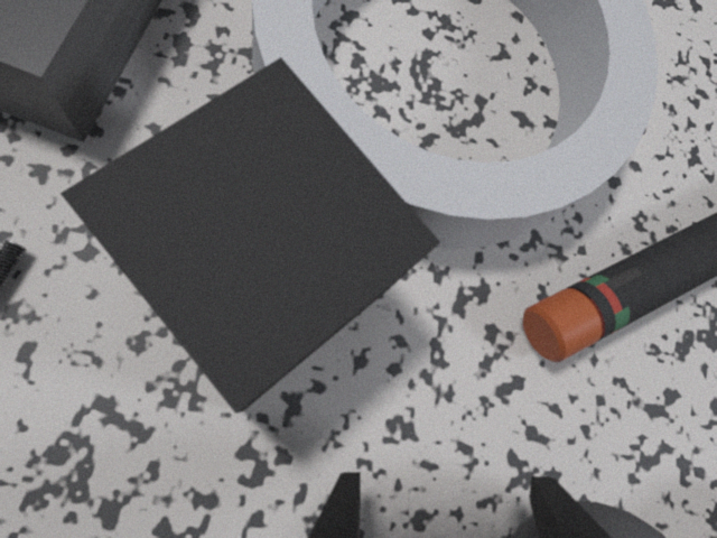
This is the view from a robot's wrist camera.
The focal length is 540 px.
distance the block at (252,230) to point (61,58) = 0.060 m
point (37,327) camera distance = 0.121 m
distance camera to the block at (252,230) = 0.089 m
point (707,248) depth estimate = 0.139 m
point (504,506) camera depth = 0.129 m
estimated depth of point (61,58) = 0.111 m
